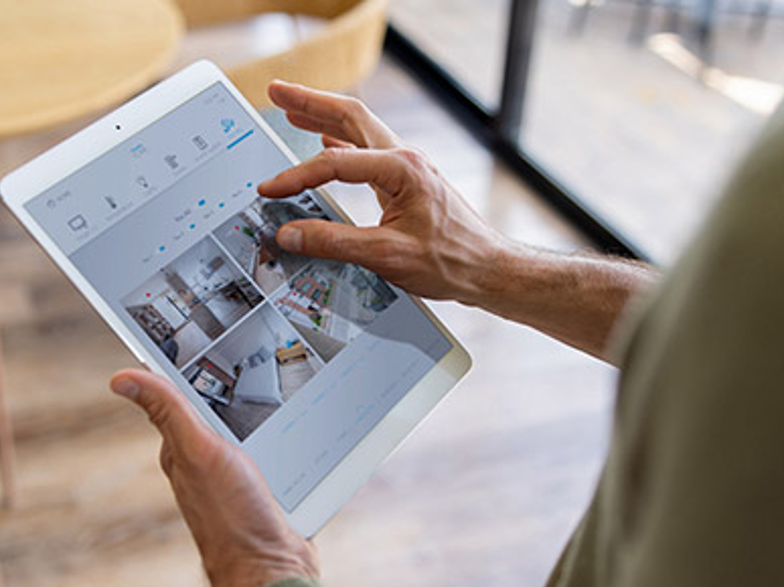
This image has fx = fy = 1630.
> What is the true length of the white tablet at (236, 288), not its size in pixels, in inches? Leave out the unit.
9.1
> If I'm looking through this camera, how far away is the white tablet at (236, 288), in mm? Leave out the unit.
847
